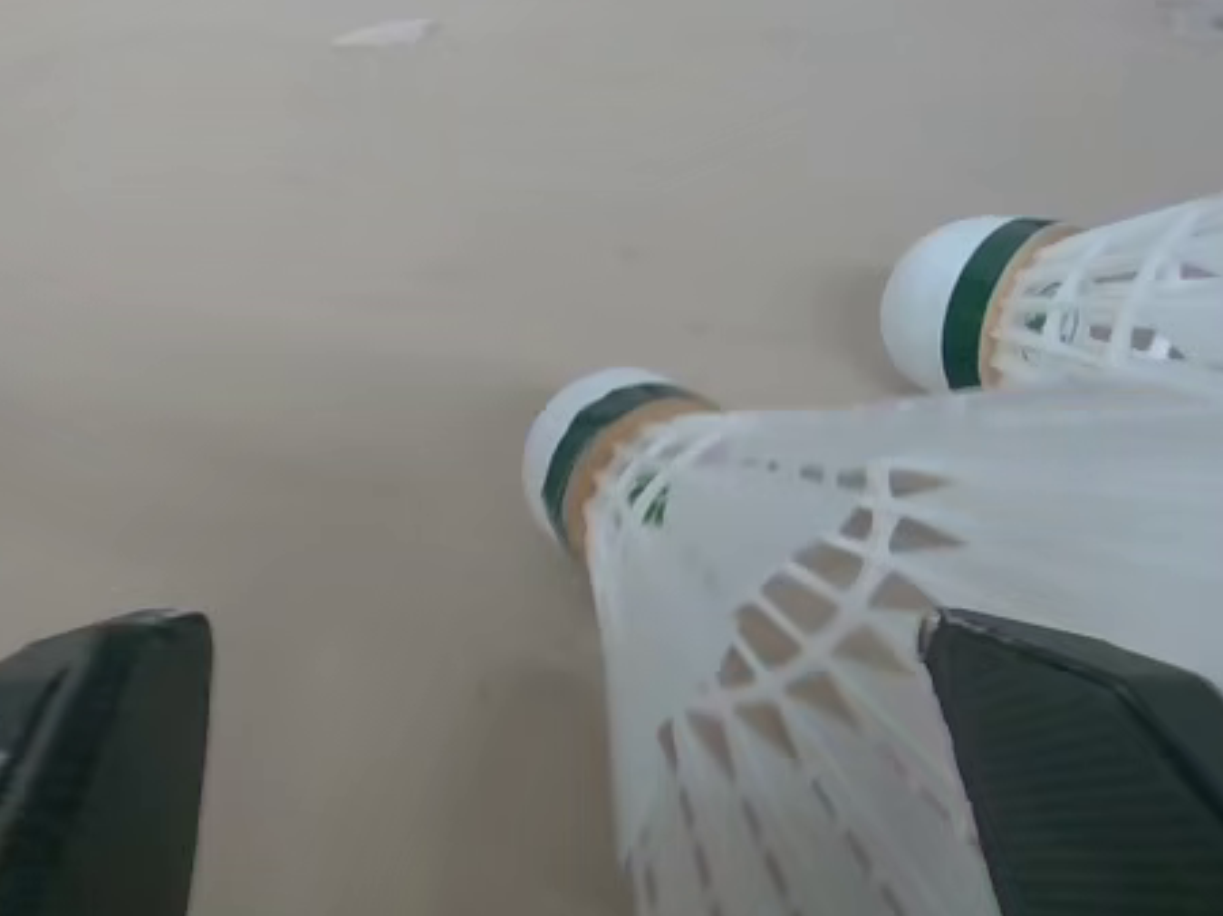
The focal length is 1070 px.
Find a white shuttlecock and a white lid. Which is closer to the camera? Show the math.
White shuttlecock: at (775, 819), depth ~ 12.0 cm
White lid: at (922, 284), depth ~ 17.2 cm
Depths: 12.0 < 17.2
Closer: white shuttlecock
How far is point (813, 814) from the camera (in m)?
0.119
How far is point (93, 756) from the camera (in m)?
0.067
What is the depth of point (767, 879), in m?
0.117
